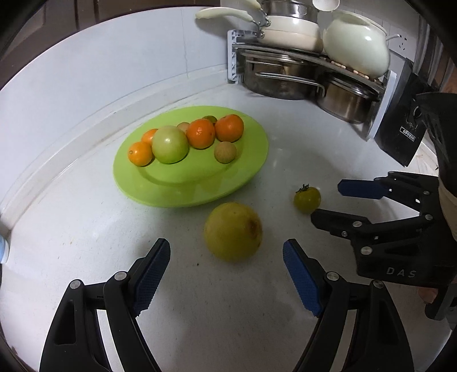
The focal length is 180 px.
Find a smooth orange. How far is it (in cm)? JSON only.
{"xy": [200, 133], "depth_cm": 21.2}
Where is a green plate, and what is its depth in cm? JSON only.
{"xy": [197, 180], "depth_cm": 20.0}
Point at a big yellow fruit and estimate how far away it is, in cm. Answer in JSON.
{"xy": [232, 226], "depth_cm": 12.1}
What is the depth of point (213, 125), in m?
0.243
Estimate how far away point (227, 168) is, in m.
0.207
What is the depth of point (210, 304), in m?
0.125
